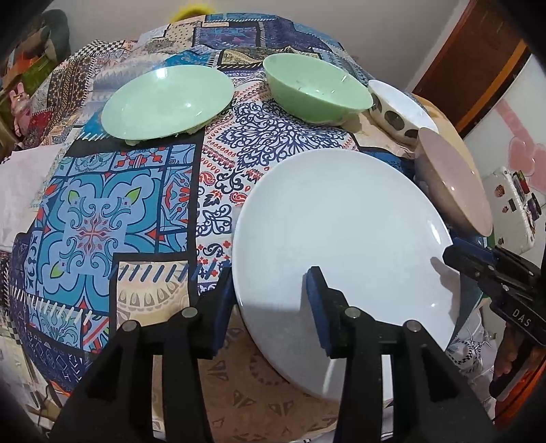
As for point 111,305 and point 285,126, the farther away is point 285,126.
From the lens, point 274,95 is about 21.0 centimetres away.
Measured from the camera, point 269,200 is 13.0 centimetres away.
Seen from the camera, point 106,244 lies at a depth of 12.6 centimetres.
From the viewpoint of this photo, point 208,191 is 16.3 centimetres away.
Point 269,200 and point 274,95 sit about 15.4 centimetres from each other.
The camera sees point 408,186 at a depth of 16.4 centimetres.
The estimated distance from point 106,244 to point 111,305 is 4.9 centimetres.
